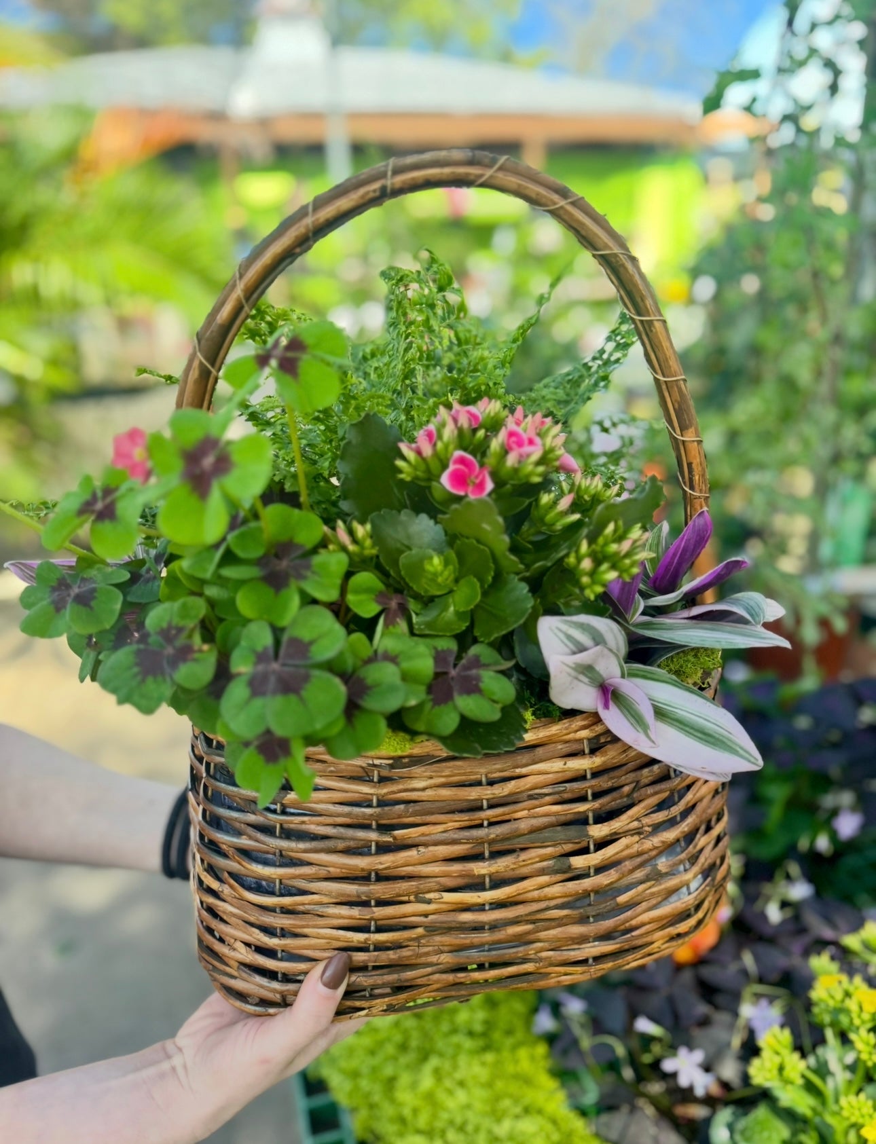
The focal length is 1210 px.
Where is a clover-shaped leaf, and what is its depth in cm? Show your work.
Location: (206, 476)
Edge pixels: (189, 544), (215, 419)
Size in the image = sqrt((215 - 189)^2 + (544 - 419)^2) = 128 px
Real size: about 5.4 cm
Depth = focal length * real size / size in the image = 1210 * 5.4 / 128 = 51.0 cm
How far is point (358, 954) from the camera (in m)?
0.596
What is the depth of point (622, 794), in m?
0.609
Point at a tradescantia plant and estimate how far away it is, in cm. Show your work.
Location: (650, 642)
Edge pixels: (657, 527), (663, 761)
Size in the image = sqrt((663 - 657)^2 + (761 - 527)^2) = 234 px
Real size: about 11.4 cm
Depth = focal length * real size / size in the image = 1210 * 11.4 / 234 = 58.9 cm
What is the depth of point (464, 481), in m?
0.548
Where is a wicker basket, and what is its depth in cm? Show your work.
Location: (432, 816)
Edge pixels: (439, 1001), (466, 150)
Size in the image = sqrt((466 - 439)^2 + (1001 - 150)^2) = 851 px
Real size: about 42.4 cm
Depth = focal length * real size / size in the image = 1210 * 42.4 / 851 = 60.3 cm
